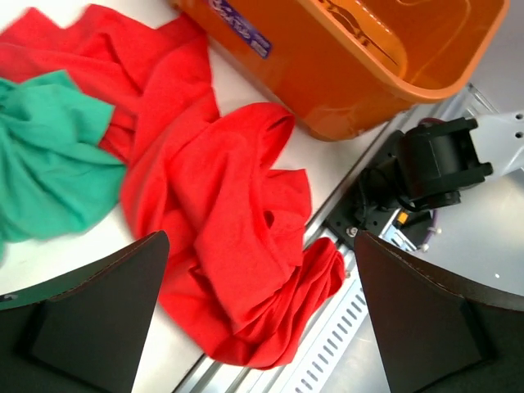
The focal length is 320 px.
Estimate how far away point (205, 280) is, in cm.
31.0
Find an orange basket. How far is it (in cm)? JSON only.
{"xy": [350, 63], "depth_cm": 29.4}
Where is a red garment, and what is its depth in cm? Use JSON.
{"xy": [242, 290], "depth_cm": 30.5}
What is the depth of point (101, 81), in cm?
33.1
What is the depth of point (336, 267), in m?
0.382
